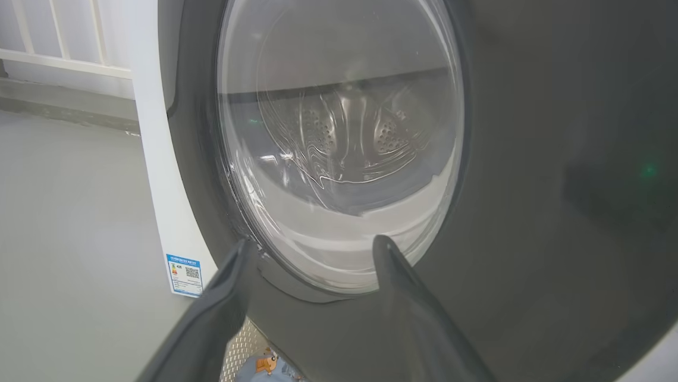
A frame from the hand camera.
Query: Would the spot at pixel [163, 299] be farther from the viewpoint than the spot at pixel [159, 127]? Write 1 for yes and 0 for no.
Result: 1
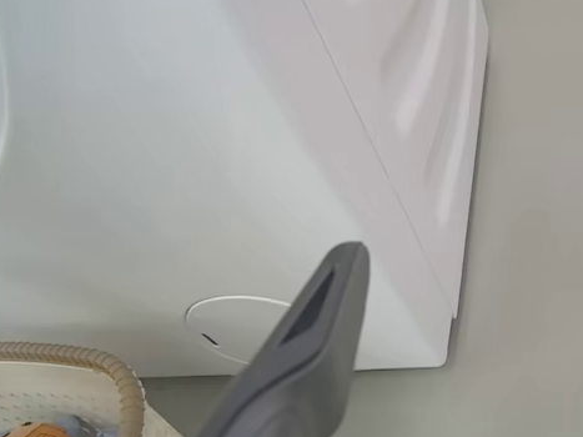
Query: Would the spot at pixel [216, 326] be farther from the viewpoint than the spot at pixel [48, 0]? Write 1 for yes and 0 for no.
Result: 1
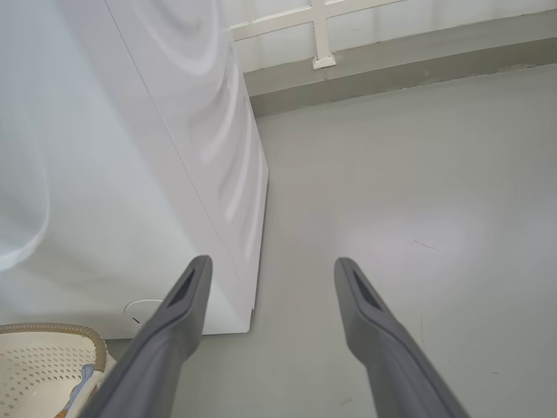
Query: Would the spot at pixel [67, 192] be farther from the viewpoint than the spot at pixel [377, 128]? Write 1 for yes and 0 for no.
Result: 0
